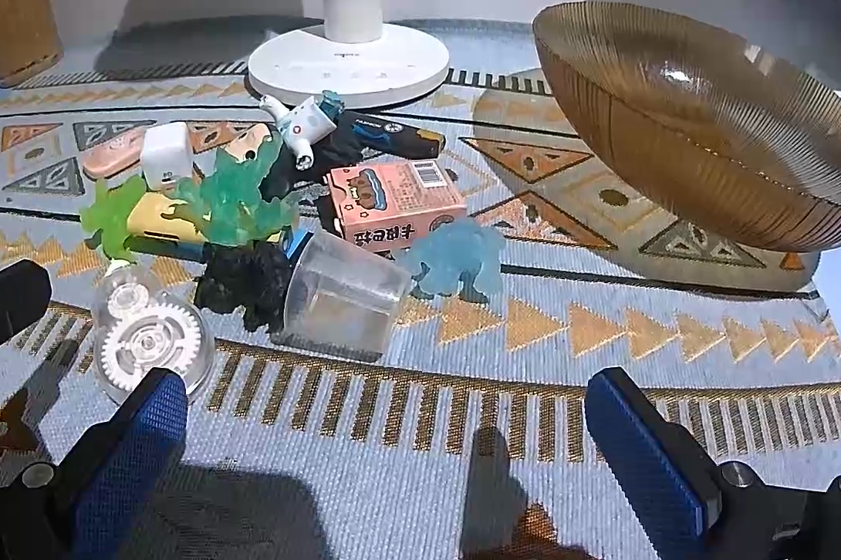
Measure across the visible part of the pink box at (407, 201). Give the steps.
Actual size ~ 5.6 cm
Endpoints: (336, 213), (459, 193)
Apparent size = sqrt((459 - 336)**2 + (213 - 193)**2) = 125 px
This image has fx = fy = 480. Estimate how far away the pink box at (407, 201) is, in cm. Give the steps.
Depth = focal length * actual size / apparent size = 480 * 5.6 / 125 = 21.5 cm
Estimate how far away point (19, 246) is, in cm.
21.3
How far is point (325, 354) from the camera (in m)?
0.17
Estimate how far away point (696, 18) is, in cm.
35.2
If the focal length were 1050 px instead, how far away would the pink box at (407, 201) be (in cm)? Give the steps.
Depth = focal length * actual size / apparent size = 1050 * 5.6 / 125 = 47.0 cm
